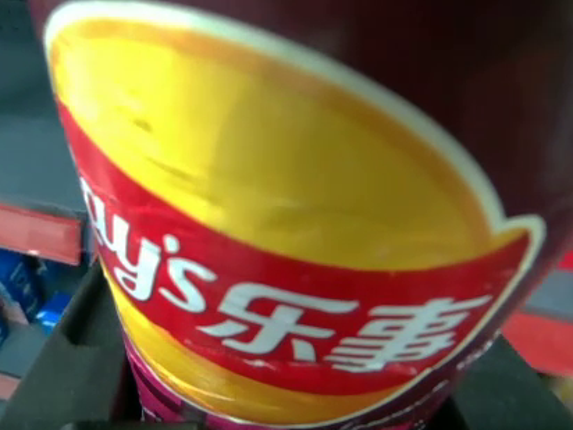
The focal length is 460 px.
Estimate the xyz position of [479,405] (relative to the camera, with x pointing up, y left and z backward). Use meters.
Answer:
(-0.031, -0.031, -0.078)

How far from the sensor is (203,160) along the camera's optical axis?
4.3 centimetres

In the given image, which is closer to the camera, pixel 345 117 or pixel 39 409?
pixel 345 117

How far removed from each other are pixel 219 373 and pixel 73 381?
30 mm

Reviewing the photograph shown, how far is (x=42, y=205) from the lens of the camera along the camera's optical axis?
0.390 m

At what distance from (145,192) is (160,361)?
3.1cm

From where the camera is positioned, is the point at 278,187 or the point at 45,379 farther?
the point at 45,379

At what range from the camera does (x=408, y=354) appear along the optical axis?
61 millimetres

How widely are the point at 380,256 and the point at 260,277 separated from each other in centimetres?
1.3

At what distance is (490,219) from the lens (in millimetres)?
48

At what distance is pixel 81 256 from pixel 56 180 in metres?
0.089

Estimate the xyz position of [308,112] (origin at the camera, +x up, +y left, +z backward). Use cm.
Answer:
(0.9, -0.2, -3.9)

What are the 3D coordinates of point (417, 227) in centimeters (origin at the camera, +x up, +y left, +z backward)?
(-0.1, -1.3, -4.7)

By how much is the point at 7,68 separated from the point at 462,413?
25.29 inches

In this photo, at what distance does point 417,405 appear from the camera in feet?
0.238

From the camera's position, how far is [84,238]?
377 mm

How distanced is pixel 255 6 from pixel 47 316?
0.663 m

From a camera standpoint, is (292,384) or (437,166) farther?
(292,384)

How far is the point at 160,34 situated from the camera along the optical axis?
3.7cm

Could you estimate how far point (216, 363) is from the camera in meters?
0.062

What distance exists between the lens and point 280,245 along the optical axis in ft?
0.157
